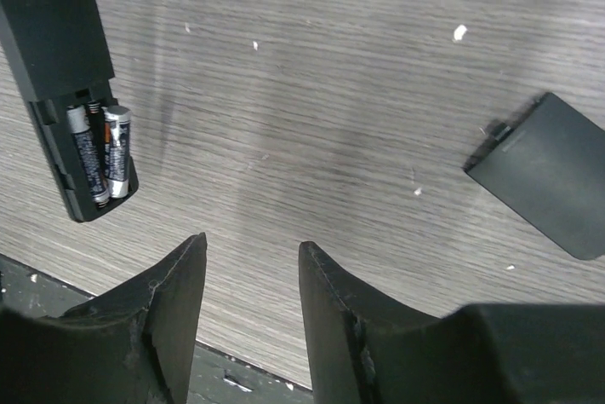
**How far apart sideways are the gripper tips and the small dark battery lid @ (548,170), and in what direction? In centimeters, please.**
I'd say 10.9 cm right.

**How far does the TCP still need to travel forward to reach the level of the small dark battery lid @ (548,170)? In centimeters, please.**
Approx. 1.2 cm.

